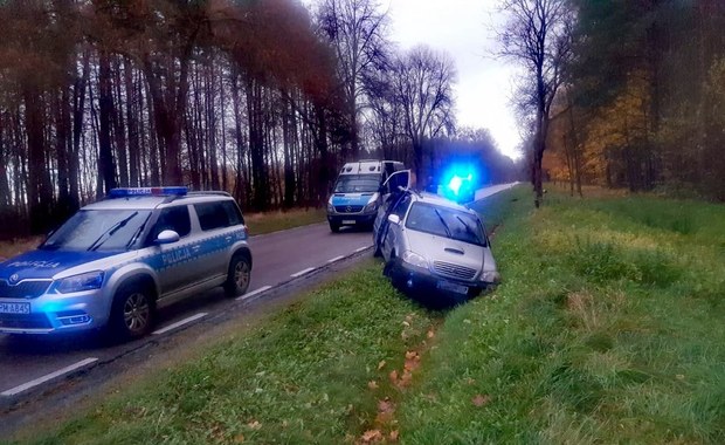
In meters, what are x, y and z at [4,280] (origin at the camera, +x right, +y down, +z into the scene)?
(-4.25, 0.69, 7.65)

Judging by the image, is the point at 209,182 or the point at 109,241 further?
the point at 209,182

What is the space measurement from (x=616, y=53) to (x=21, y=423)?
2855cm

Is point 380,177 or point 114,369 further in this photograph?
point 380,177

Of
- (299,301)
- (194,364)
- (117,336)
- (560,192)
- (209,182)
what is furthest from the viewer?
(560,192)

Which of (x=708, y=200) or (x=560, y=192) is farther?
(x=560, y=192)

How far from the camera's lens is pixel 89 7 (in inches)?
774

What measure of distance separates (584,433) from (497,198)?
4392cm

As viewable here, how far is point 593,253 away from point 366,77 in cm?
3432

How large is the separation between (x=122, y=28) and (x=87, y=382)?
54.3ft

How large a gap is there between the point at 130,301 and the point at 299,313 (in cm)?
218

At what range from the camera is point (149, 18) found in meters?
21.0

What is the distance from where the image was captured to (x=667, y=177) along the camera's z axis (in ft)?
99.0

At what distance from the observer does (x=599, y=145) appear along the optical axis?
4053cm

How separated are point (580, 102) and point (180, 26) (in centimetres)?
1851

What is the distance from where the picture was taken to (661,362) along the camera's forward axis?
591 cm

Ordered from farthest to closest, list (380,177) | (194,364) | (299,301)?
(380,177)
(299,301)
(194,364)

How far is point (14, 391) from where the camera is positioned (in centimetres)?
641

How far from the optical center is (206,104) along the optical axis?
3969 cm

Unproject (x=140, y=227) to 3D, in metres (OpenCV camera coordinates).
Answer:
(-3.06, 0.07, 8.90)

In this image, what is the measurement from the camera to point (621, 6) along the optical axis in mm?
27250

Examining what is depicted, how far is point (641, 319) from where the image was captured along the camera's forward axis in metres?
7.40

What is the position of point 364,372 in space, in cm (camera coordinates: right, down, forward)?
(2, 157, 674)
